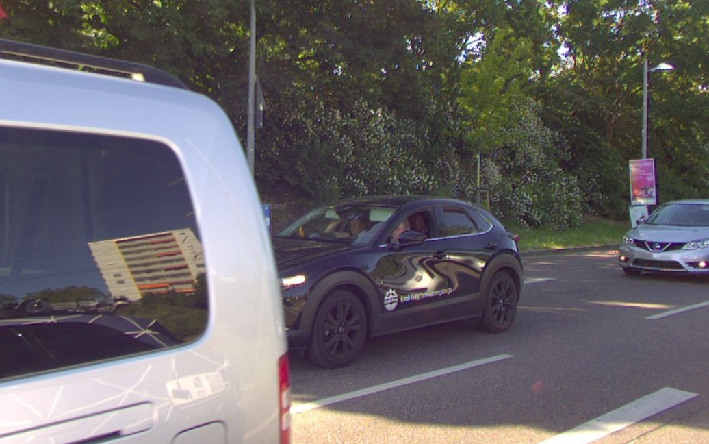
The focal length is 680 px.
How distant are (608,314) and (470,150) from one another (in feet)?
55.6

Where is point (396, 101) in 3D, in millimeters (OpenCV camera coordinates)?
(1612, -4579, 27016)

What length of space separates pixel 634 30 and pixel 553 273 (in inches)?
761

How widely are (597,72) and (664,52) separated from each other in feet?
18.7

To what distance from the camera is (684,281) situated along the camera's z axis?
43.0 ft

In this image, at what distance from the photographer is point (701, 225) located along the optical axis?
13.9 meters

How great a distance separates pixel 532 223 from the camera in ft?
82.3

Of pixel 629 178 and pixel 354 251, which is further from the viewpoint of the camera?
pixel 629 178

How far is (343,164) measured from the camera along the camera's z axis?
20.5 m

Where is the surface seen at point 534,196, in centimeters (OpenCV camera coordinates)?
(599, -86, 2400)

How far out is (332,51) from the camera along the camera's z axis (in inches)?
590

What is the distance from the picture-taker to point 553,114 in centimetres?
3088

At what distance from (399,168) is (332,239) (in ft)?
51.8

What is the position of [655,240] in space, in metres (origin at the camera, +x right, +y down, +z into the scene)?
(5.66, 0.31, 13.83)

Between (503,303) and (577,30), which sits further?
(577,30)

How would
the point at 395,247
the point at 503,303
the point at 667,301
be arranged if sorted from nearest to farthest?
the point at 395,247 < the point at 503,303 < the point at 667,301

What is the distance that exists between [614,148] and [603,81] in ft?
18.1

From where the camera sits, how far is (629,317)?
906 cm

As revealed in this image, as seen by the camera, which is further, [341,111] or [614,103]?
[614,103]

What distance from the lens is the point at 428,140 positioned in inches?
934

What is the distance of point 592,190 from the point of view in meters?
30.8

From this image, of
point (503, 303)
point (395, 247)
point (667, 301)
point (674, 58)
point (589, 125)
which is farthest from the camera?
point (589, 125)

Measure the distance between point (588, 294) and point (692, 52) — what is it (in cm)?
2192
